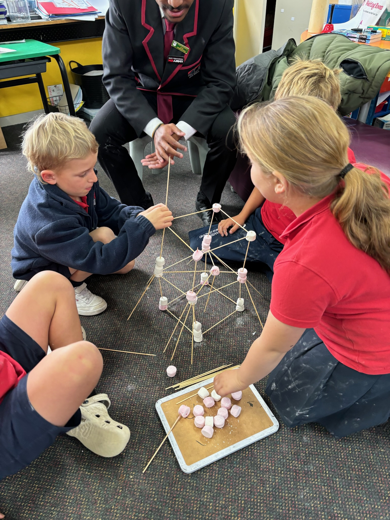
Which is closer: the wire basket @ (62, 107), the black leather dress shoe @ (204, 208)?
the black leather dress shoe
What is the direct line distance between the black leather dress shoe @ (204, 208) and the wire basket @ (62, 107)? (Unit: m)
approx. 1.26 meters
